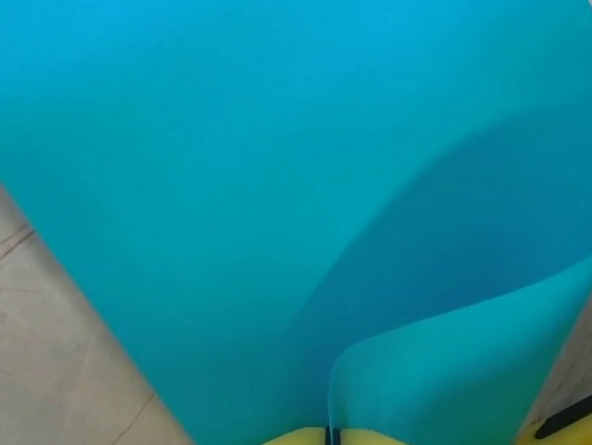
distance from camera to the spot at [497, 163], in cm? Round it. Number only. 11
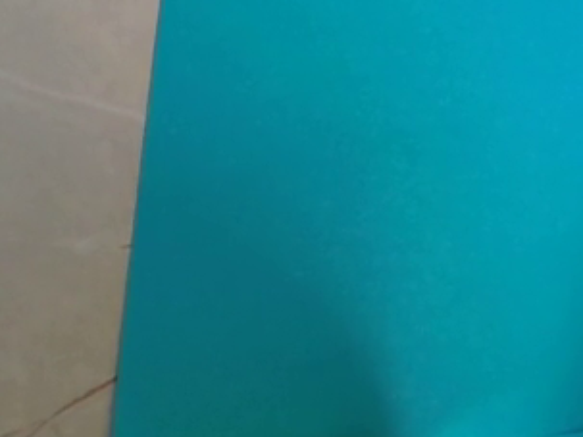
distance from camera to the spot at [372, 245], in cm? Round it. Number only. 9
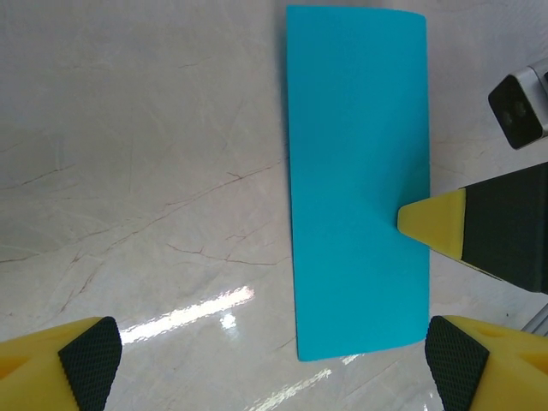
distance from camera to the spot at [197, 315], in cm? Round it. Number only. 16
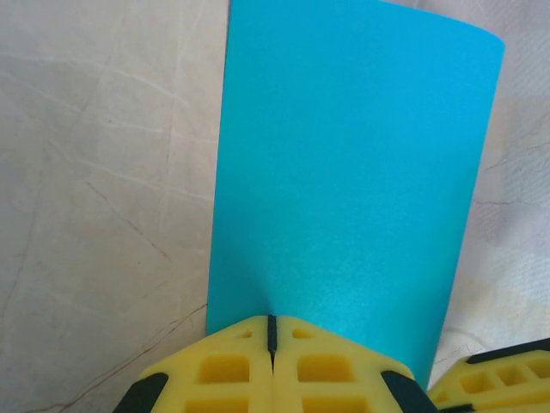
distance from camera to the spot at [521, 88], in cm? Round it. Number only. 17
